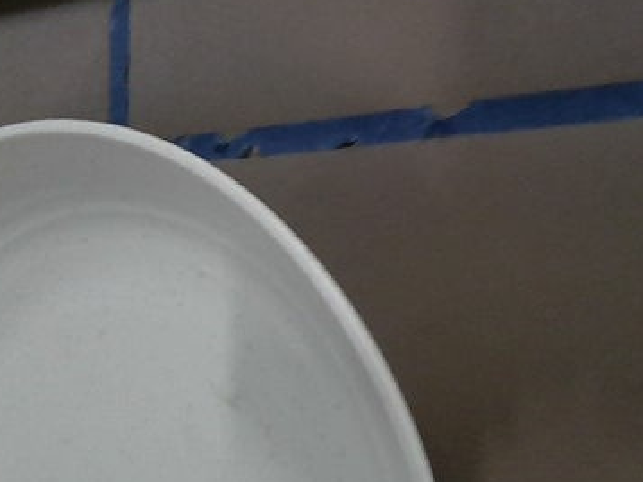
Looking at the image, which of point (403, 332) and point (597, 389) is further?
point (403, 332)

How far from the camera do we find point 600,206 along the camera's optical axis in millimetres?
206

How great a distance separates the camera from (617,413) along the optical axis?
20.4cm

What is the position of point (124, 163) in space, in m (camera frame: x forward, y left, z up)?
(0.196, 0.046, 0.018)

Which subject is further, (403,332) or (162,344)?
(403,332)

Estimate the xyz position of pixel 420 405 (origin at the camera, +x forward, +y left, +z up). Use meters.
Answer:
(0.231, -0.027, -0.045)

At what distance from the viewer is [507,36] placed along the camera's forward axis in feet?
0.722

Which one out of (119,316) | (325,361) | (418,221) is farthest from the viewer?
(418,221)

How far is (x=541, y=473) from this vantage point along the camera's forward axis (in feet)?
0.701

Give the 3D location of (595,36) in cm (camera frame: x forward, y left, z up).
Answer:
(20.7, -7.1, 5.3)

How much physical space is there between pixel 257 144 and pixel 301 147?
17mm

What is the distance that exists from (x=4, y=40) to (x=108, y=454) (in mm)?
194

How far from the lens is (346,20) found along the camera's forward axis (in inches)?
9.75

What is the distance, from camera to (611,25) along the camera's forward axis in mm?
205

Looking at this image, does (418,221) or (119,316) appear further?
(418,221)

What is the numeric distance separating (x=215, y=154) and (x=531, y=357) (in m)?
0.122

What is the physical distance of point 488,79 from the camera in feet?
0.731

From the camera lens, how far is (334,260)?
24.7cm

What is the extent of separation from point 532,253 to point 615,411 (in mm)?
44

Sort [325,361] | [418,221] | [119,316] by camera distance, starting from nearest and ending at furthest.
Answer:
1. [325,361]
2. [119,316]
3. [418,221]

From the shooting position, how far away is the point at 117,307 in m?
0.213

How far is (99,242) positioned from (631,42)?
143 mm

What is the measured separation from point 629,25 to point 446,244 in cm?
7.5
